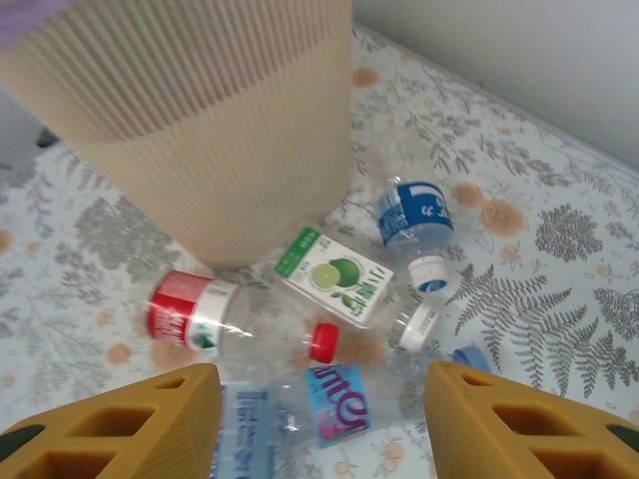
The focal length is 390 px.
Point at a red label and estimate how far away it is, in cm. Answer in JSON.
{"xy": [174, 299], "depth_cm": 31.4}
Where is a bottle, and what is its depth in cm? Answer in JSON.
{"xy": [411, 210], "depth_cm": 33.4}
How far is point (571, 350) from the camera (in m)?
0.319
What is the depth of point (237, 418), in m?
0.274
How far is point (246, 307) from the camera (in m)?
0.329
